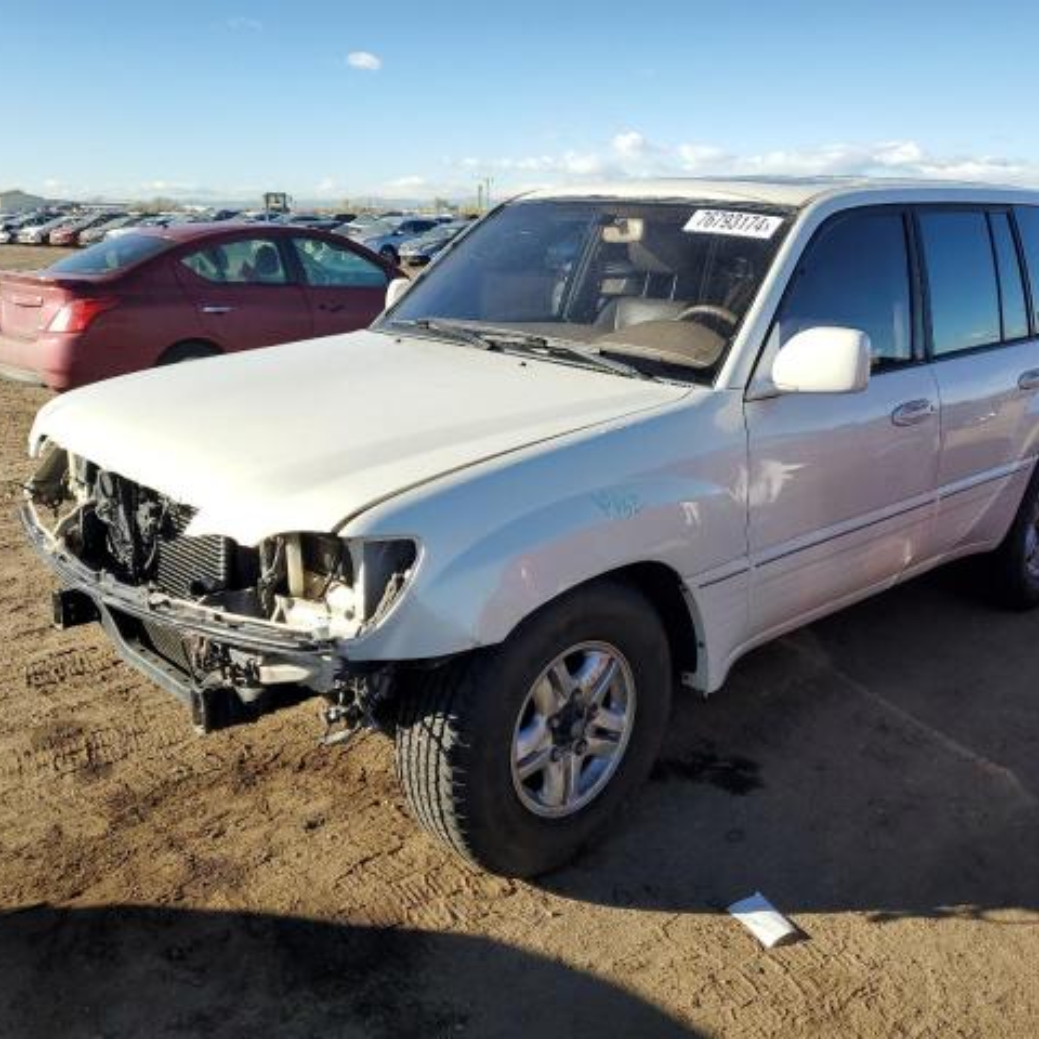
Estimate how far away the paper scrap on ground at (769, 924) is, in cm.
292.8
